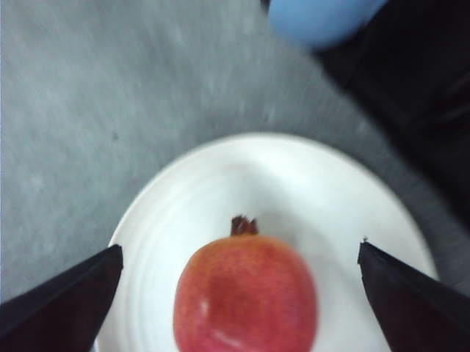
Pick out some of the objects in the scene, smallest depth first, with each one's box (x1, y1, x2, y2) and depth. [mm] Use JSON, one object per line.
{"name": "red pomegranate", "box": [173, 216, 317, 352], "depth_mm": 144}
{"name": "blue object", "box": [268, 0, 387, 50], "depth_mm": 161}
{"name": "black fabric", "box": [315, 0, 470, 225], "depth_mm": 204}
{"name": "white plate", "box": [96, 133, 436, 352], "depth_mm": 219}

